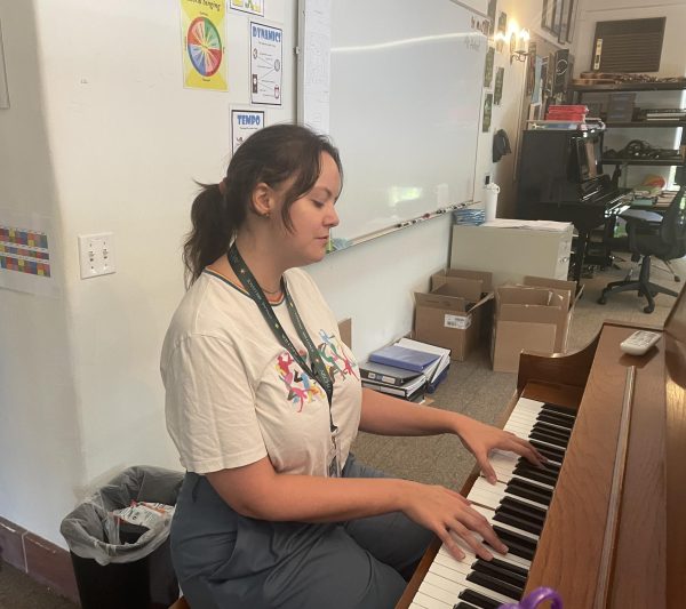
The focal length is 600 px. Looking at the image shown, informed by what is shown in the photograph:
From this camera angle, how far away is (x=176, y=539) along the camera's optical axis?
1.05 meters

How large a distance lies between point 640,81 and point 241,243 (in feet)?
19.9

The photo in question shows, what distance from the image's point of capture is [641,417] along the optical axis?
3.61 ft

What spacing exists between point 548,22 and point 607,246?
6.74 feet

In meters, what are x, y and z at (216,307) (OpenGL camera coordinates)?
(-0.20, -0.01, -0.97)

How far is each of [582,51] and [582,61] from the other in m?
0.09

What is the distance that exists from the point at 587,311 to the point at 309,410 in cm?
405

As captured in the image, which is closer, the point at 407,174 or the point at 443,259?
the point at 407,174

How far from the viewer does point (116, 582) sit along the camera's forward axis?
4.76 ft

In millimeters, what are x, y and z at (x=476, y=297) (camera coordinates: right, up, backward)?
(814, 42, -3695)

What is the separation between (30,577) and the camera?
69.9 inches

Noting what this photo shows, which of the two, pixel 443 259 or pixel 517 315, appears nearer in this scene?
pixel 517 315

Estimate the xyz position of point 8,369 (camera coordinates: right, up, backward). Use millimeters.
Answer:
(-905, -176, -1637)

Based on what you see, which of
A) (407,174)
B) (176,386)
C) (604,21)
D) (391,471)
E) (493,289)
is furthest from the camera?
(604,21)

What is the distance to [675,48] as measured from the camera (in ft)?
20.1

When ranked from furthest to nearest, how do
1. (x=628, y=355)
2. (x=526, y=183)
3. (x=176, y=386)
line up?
(x=526, y=183) > (x=628, y=355) > (x=176, y=386)

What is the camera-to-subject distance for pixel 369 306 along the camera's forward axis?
119 inches

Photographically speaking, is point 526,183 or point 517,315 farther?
point 526,183

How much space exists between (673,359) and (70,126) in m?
1.38

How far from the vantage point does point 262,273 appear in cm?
107

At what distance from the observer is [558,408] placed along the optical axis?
1399mm

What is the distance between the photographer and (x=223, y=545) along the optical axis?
3.34 ft

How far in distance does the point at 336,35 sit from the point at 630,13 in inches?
208
